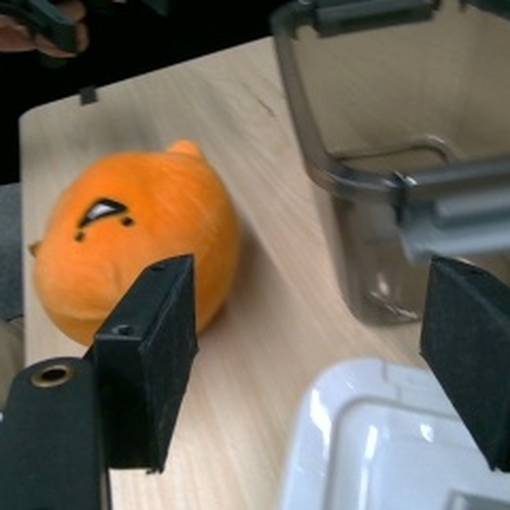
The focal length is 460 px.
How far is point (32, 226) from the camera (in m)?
0.410
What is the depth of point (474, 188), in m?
0.187
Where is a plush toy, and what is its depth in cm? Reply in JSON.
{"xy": [145, 209], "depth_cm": 24.5}
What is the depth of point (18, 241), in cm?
147.7
